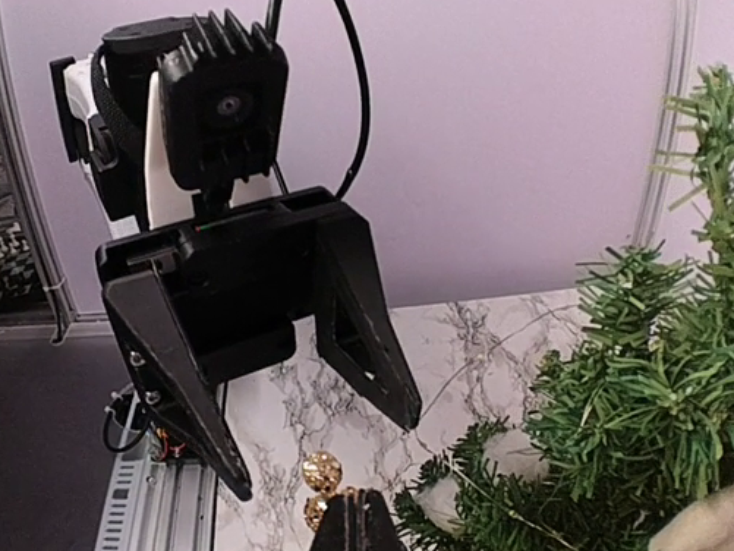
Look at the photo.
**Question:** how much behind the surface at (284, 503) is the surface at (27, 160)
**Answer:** 4.9 inches

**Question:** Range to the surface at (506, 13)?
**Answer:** 24.5 inches

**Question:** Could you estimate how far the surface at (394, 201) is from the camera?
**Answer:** 29.4 inches

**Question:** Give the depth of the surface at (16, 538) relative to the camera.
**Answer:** 16.2 inches

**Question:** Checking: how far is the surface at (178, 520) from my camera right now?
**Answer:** 18.3 inches

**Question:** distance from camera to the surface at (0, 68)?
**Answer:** 20.9 inches

